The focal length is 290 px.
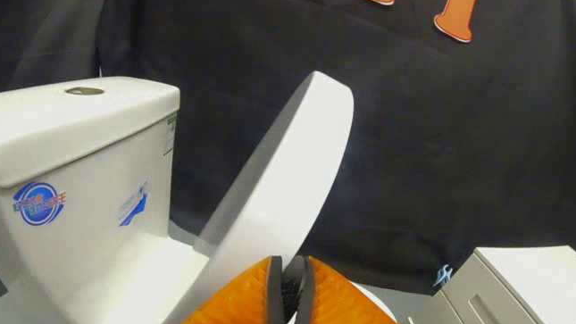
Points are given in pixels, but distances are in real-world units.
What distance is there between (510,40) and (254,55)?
110.8 cm

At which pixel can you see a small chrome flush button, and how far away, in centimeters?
(85,91), 30.1 centimeters

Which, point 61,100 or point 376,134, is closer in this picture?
point 61,100

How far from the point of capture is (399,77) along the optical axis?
994 mm

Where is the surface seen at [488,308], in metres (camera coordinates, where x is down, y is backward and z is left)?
(0.349, -0.385, -0.392)

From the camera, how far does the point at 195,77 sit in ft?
3.591

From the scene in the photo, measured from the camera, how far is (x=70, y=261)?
0.236 meters

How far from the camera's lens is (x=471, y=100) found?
0.984 m

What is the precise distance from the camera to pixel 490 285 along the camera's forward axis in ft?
1.359

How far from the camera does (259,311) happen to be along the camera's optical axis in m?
0.096

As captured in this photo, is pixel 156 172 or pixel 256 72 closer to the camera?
pixel 156 172

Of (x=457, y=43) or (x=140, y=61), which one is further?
(x=140, y=61)

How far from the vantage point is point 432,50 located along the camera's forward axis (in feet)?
3.041

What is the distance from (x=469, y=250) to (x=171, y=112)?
156.9cm

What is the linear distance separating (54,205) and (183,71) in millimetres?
1031

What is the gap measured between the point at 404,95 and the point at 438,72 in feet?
0.589

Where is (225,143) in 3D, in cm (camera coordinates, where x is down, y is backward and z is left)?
(-8.8, -119.8, 26.4)

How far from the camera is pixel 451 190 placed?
3.789 ft

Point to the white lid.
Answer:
(280,178)
